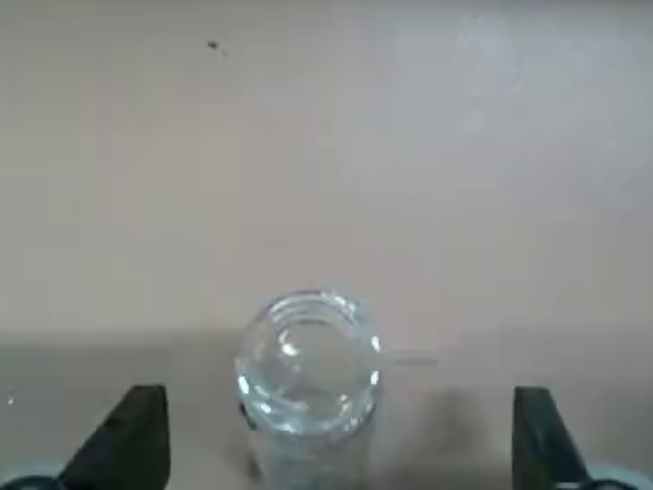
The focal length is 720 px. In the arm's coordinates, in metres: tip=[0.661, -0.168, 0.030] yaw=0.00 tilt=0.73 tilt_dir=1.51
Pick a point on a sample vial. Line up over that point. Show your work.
Sample vial: pixel (314, 414)
Where the gripper would land: (343, 407)
Gap right in the image ≈ -0.005 m
Gap up in the image ≈ -0.008 m
Image right, in the arm's axes = (cos(yaw), sin(yaw)) = (cos(0.00), sin(0.00)) = (1.000, 0.000)
Image up, in the arm's axes = (-sin(yaw), cos(yaw)) = (0.000, 1.000)
Move = gap right × image right + gap up × image up = -0.005 × (1.000, 0.000) + (-0.008) × (0.000, 1.000) = (-0.005, -0.008) m
Goal = tip + move = (0.661, -0.168) + (-0.005, -0.008) = (0.656, -0.176) m
Distance to move = √((-0.005)² + (-0.008)²) = 0.009 m
Lined up before moving (within 0.02 m)? 0.009 < 0.02, so yes
